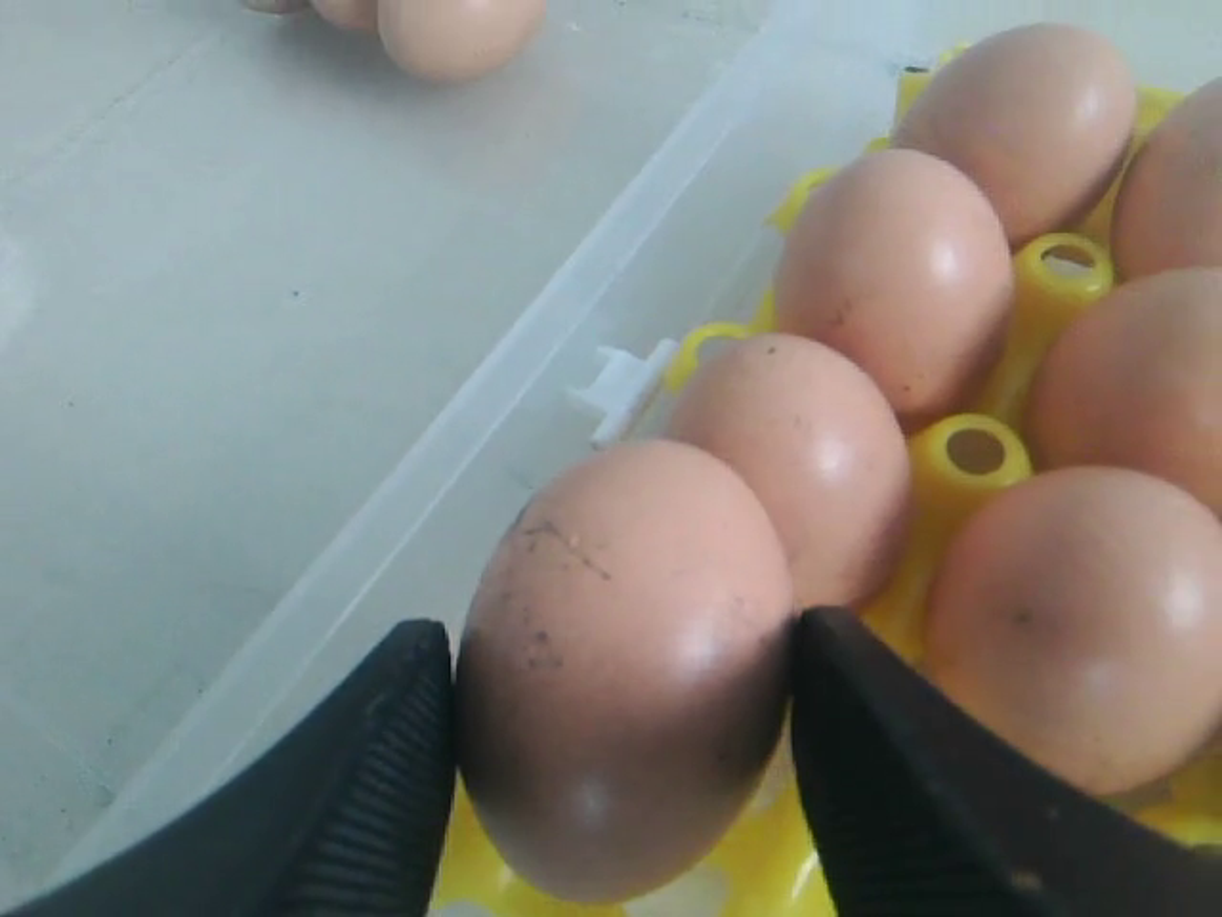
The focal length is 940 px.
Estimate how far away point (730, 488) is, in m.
0.114
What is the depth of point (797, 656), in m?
0.114
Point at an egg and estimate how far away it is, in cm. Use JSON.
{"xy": [625, 658], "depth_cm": 9.9}
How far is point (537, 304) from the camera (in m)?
0.256
